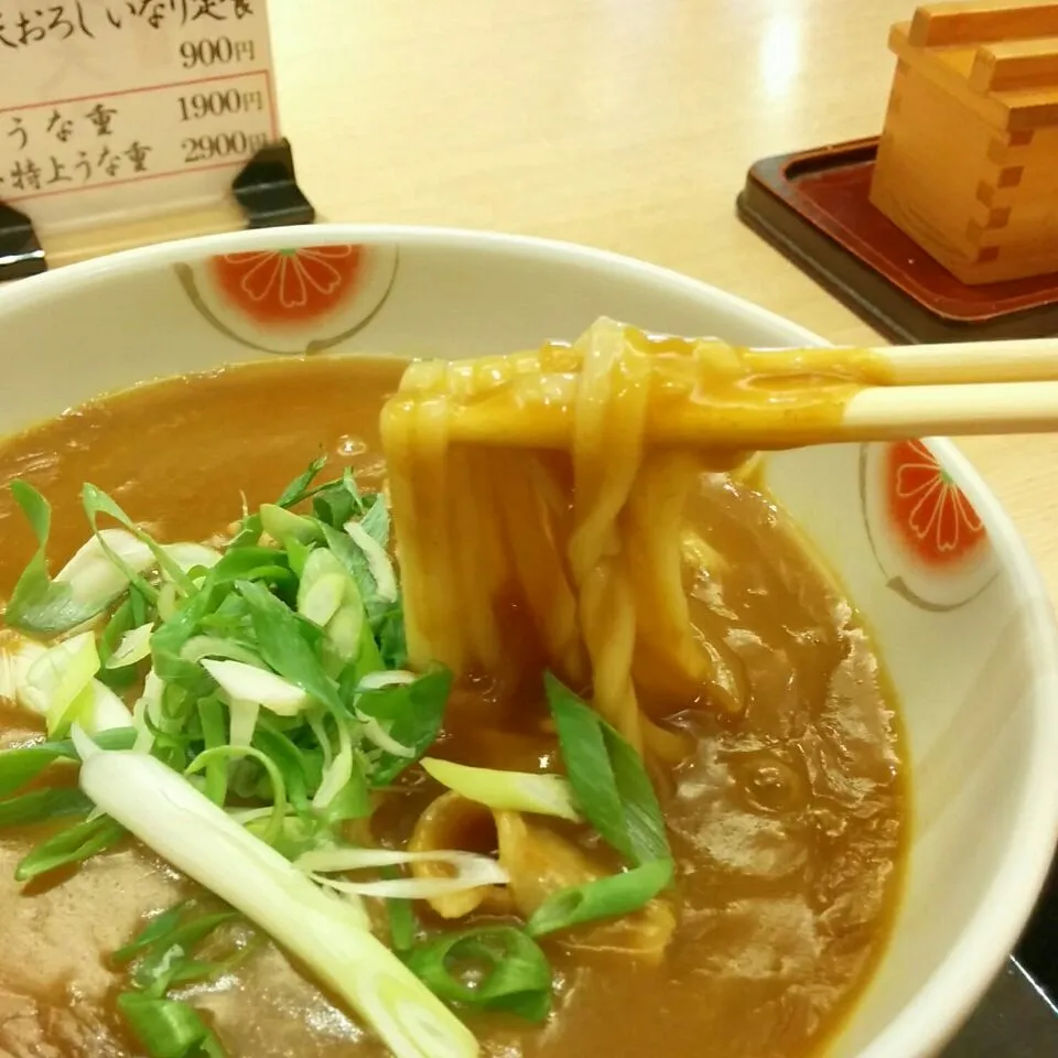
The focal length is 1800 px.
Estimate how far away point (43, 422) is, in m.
0.42
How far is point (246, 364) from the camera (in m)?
0.44
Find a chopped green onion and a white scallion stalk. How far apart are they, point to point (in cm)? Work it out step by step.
Chopped green onion: pixel (608, 778), depth ≈ 33.1 cm
White scallion stalk: pixel (402, 887), depth ≈ 32.0 cm
Gap across the image ≈ 4.1 cm
Depth gap = 33.1 - 32.0 = 1.1 cm
Straight-line distance = √(gap across the image² + depth gap²) = √(4.1² + 1.1²) = 4.2 cm
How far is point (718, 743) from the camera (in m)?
0.36
